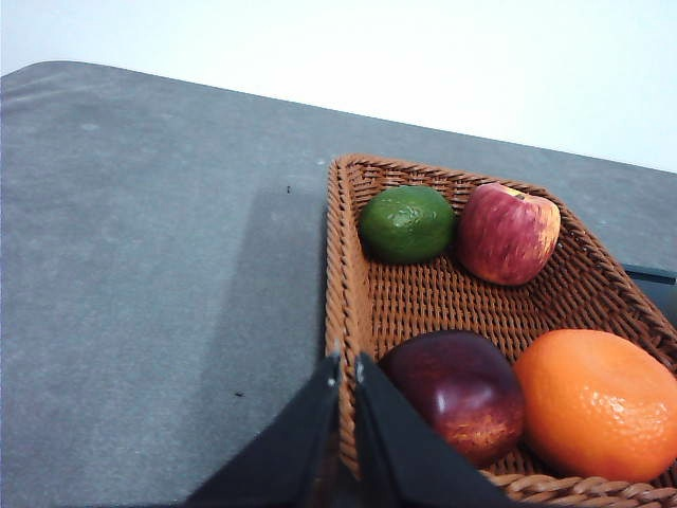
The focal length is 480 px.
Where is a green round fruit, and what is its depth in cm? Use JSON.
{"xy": [407, 222], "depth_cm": 33.6}
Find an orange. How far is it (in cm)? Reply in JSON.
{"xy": [598, 402], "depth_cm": 20.8}
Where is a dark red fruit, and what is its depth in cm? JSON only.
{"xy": [455, 393], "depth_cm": 19.4}
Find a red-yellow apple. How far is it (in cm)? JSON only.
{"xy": [508, 234], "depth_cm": 33.2}
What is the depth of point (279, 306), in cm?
32.0
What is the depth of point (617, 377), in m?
0.216
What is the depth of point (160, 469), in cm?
21.3
